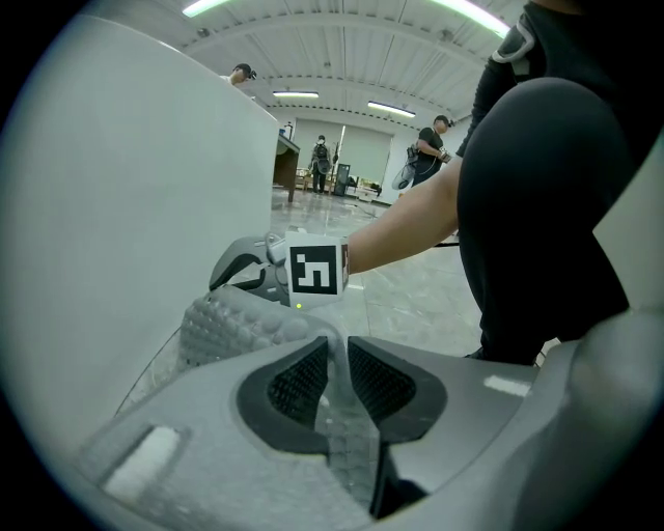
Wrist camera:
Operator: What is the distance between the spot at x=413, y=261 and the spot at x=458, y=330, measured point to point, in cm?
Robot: 54.1 cm
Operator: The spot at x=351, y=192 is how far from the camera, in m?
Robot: 5.194 m
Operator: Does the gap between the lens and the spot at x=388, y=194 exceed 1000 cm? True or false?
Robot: false
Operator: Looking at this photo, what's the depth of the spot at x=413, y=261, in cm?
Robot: 91.7 cm
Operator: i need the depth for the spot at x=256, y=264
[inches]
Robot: 23.0 in
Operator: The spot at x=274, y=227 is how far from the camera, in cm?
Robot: 101.6 cm
